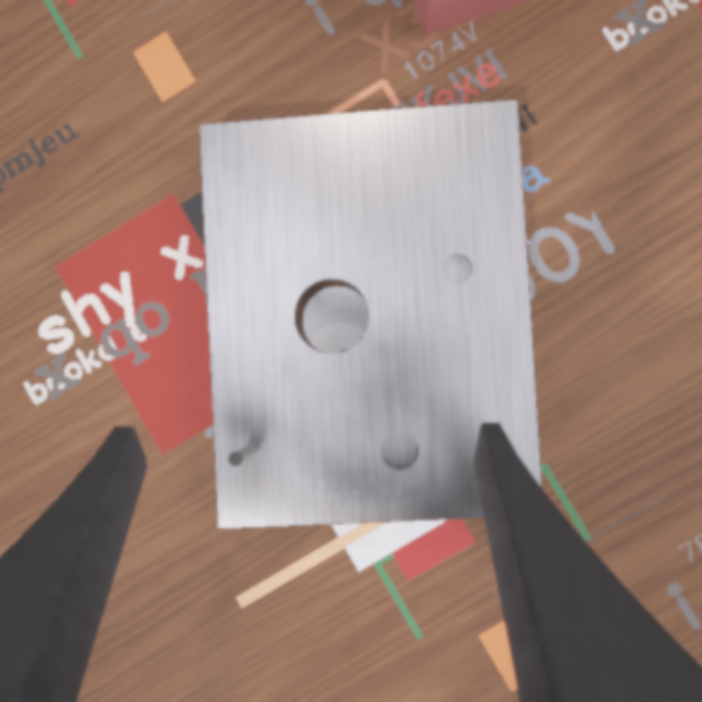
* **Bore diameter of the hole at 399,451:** 0.4 inches
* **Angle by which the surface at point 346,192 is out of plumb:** 90 deg
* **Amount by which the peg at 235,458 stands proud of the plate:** 0.7 inches
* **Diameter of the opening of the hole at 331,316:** 0.9 inches
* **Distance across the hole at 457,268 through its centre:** 0.4 inches
